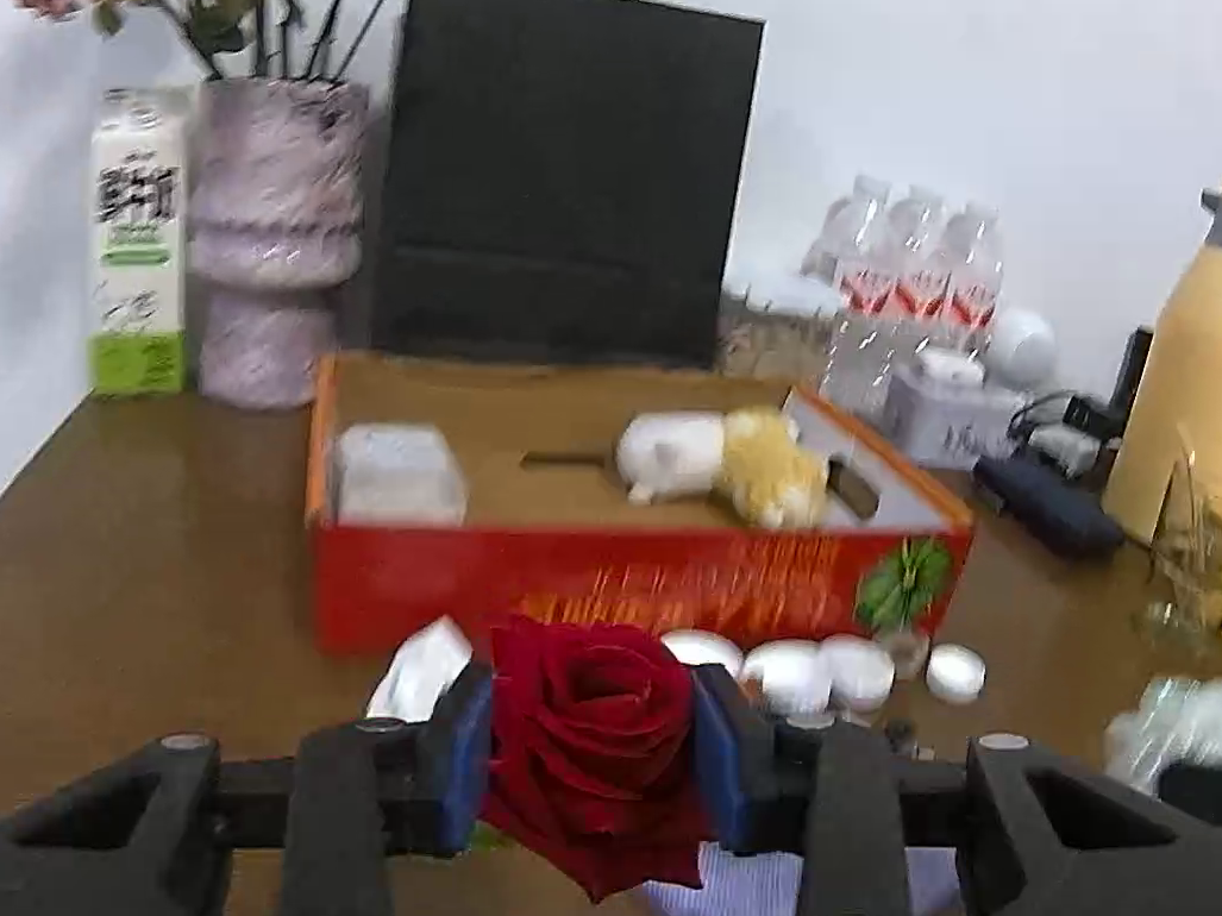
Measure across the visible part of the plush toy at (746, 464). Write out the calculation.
Physical size ≈ 13.2 cm
Endpoints: (620, 439), (826, 480)
Size in the image = sqrt((826 - 620)^2 + (480 - 439)^2) = 210 px
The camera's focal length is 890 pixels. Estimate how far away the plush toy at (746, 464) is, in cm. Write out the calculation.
Distance = focal length * physical size / size in the image = 890 * 13.2 / 210 = 55.9 cm
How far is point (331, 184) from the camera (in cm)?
57.6
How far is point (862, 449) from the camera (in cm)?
53.9
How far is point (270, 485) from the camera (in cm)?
51.7
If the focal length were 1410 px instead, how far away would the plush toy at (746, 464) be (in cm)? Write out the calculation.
Distance = focal length * physical size / size in the image = 1410 * 13.2 / 210 = 88.6 cm
